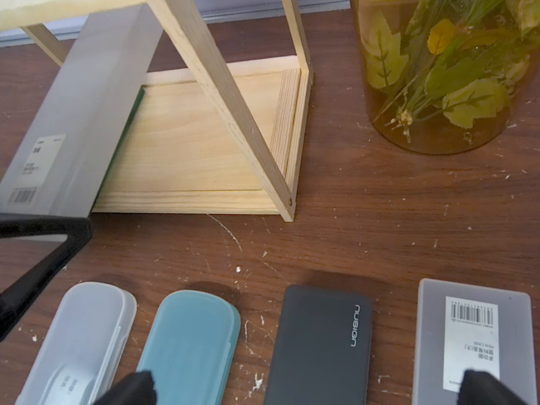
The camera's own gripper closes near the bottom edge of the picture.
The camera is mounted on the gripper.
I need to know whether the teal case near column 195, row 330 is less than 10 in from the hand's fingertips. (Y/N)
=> Y
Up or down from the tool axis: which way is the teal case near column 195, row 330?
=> down
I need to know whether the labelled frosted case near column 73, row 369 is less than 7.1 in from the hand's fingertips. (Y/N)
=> N
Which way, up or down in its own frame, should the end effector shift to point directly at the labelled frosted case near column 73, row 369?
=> down
